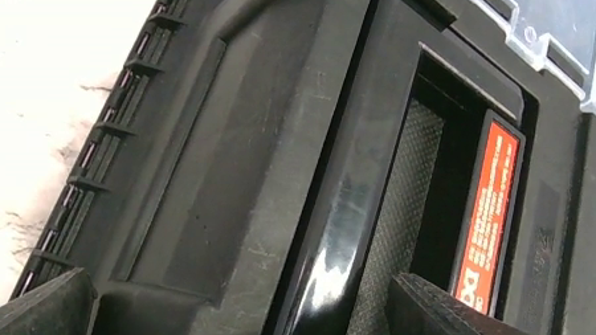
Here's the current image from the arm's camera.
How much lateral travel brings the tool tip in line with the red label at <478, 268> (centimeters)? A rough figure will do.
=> It comes to 7 centimeters to the right.
